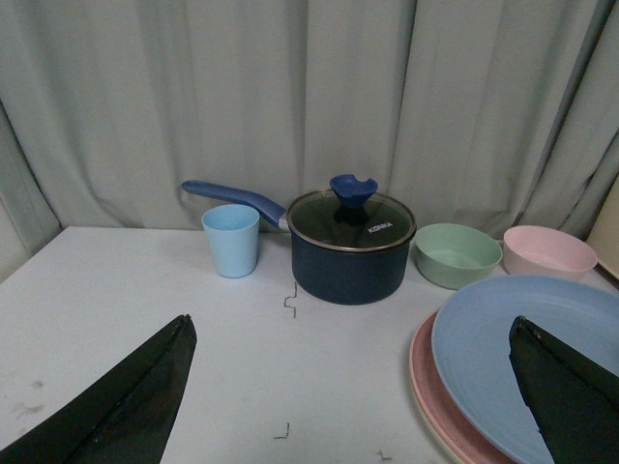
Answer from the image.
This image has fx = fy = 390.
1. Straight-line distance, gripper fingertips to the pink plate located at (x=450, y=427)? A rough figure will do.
The gap is 12 in.
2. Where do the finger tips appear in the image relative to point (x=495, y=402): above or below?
In the image, the finger tips are above point (x=495, y=402).
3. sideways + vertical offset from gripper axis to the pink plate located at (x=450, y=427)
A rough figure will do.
It's 5 in to the right and 10 in down.
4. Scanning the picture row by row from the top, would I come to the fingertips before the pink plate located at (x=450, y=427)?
Yes.
